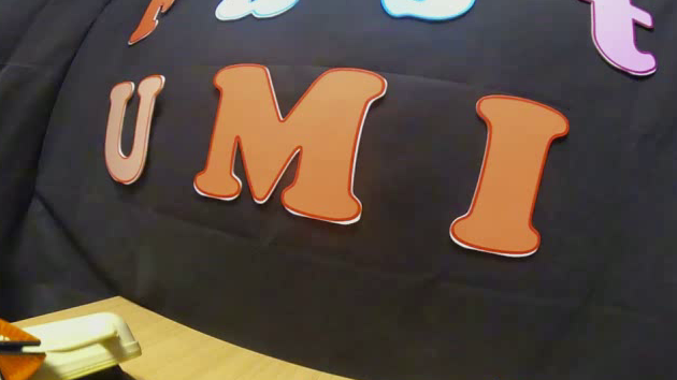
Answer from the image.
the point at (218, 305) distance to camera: 69.1 cm
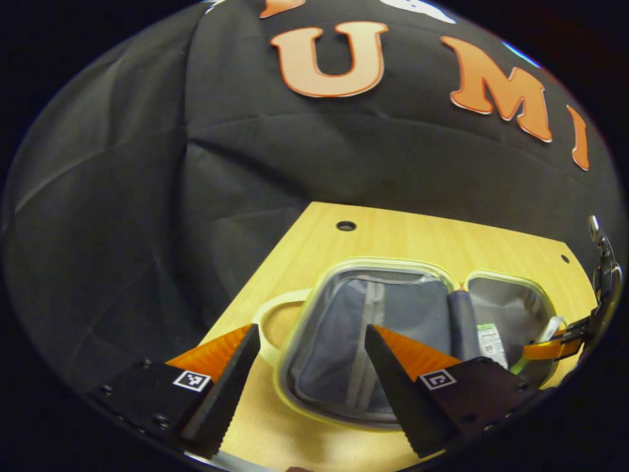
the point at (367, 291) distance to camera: 34.0 cm
